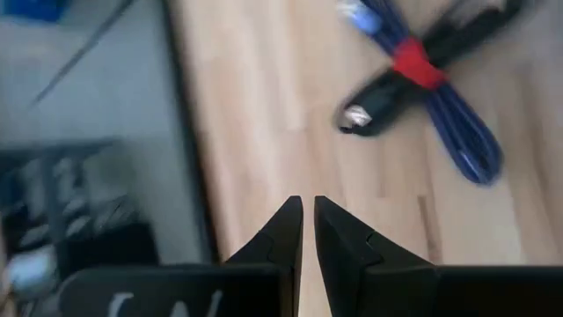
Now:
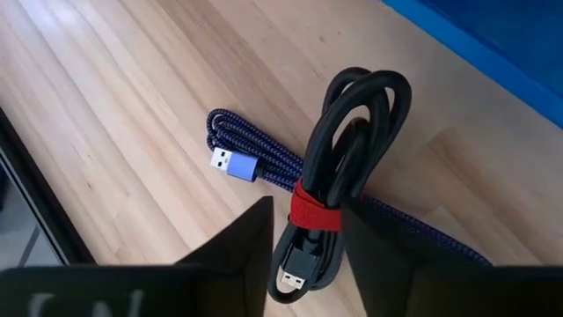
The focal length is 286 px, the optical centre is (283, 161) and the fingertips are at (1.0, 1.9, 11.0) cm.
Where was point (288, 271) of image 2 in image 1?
[362, 107]
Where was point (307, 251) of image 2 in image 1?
[386, 91]
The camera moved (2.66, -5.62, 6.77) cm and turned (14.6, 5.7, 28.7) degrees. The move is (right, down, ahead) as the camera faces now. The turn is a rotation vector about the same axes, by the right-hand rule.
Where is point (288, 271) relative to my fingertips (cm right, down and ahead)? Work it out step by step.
Same point in image 1: (362, 107)
Lens distortion: small
Without the rotation = (362, 107) rotated by (-14.6, -5.7, -28.7) degrees = (315, 155)
Disparity in y = 155 - 271 = -116 px
Pixels from centre = 155 - 161 = -6 px
Depth = (focal length * move down - pixels from centre * move ahead) / disparity = (286 * (-5.62) - (-6) * 6.77) / (-116) = (-1607.32 - (-40.62)) / (-116) = -1566.7 / (-116) = 13.5 cm
Right of the camera = (x - centre x) * depth / focal length = (288 - 283) * 13.5 / 286 = 0.2 cm
Down from the camera = (y - centre y) * depth / focal length = (271 - 161) * 13.5 / 286 = 5.2 cm
Offset = (right, down, depth) - fingertips = (0.2, 5.2, 13.5) - (1.0, 1.9, 11.0) = (-0.8, 3.3, 2.5) cm
Would closing now pinch that exact spot? no
